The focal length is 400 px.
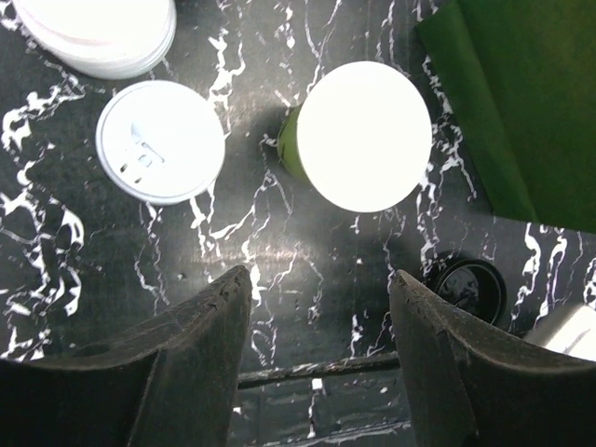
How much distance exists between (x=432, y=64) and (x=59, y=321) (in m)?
0.38

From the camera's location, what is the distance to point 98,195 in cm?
30.5

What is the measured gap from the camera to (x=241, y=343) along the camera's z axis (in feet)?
0.45

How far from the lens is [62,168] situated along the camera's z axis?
29.6 cm

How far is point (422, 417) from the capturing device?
0.321ft

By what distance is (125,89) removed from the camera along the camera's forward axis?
0.958 feet

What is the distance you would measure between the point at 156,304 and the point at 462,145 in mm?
314

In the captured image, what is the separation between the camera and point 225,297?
11.4 cm

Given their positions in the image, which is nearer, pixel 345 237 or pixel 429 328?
pixel 429 328

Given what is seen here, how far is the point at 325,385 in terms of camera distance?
38.5cm

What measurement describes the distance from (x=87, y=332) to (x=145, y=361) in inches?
11.51

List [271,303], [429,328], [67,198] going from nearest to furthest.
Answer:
[429,328] → [67,198] → [271,303]

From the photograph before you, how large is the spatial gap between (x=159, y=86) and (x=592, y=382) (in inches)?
12.25

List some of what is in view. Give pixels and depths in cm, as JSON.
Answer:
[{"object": "table", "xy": [31, 242], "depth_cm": 29.8}, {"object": "green bag", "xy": [589, 112], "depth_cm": 24.6}, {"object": "takeout coffee cup", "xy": [363, 136], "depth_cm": 23.7}, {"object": "loose white lid", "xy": [160, 140], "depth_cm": 29.7}]

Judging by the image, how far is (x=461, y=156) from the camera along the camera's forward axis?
387mm

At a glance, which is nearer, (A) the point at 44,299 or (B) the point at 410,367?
(B) the point at 410,367

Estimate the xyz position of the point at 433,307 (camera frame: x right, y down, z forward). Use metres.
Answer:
(0.034, 0.021, 0.099)

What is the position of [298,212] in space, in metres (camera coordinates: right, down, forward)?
(0.001, -0.009, 0.350)
